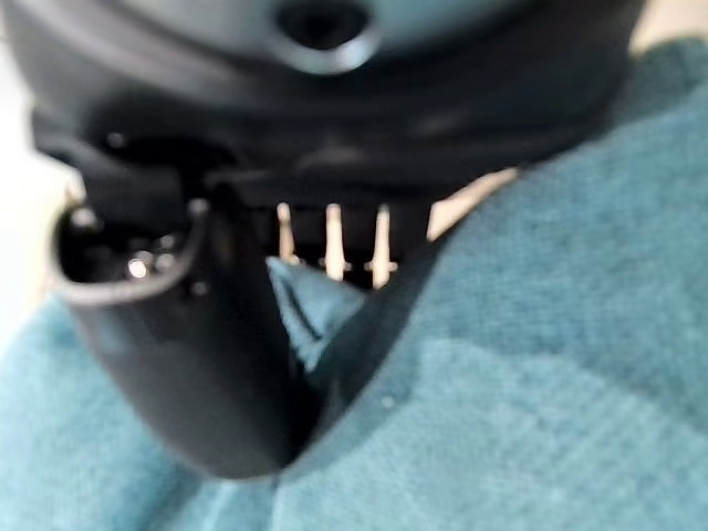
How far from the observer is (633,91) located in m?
0.061

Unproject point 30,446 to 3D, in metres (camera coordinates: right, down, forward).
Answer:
(-0.102, 0.054, 0.104)

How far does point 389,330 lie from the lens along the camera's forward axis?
0.081 meters

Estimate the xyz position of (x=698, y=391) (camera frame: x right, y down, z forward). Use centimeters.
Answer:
(5.4, 1.8, 5.2)

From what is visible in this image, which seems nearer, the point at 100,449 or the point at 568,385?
the point at 568,385

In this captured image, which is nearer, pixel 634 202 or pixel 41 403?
pixel 634 202

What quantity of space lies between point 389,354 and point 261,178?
0.159 ft

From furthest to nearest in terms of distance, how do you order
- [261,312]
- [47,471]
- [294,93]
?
[47,471]
[261,312]
[294,93]

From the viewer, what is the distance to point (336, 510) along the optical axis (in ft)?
0.274

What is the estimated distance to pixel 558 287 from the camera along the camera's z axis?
0.062 metres

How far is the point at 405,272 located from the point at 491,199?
0.026 metres

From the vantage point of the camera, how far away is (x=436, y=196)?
0.075 meters

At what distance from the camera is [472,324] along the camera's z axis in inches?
2.70

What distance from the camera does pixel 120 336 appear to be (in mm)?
58

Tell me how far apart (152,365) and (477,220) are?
7.2 cm

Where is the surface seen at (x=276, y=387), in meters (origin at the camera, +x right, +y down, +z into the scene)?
(-0.019, 0.027, 0.082)

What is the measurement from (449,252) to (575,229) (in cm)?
2.4

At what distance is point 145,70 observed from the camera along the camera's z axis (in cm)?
4.4

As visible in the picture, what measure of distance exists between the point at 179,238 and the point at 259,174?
1.9cm

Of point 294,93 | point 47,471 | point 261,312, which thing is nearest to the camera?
point 294,93

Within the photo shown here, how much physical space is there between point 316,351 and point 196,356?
0.135 ft

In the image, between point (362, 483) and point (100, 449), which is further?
point (100, 449)

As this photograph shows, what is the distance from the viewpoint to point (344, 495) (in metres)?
0.083
